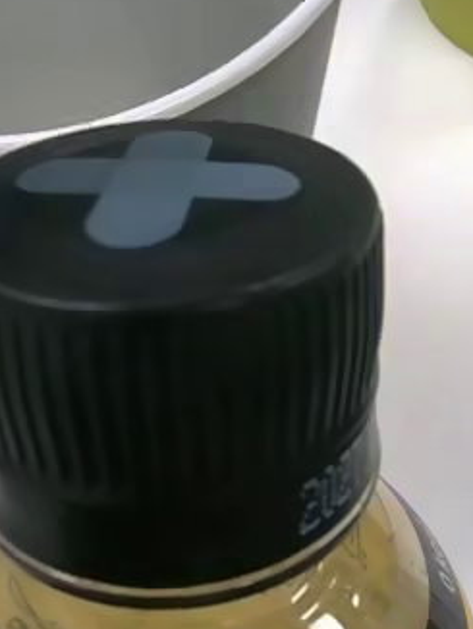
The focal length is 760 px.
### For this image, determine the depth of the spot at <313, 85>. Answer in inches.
9.9

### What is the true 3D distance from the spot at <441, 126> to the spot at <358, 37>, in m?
0.082

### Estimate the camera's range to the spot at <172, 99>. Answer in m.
0.194

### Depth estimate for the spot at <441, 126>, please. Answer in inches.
18.1

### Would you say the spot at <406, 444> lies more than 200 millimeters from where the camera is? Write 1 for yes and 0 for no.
1

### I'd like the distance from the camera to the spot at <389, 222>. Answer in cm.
43.4

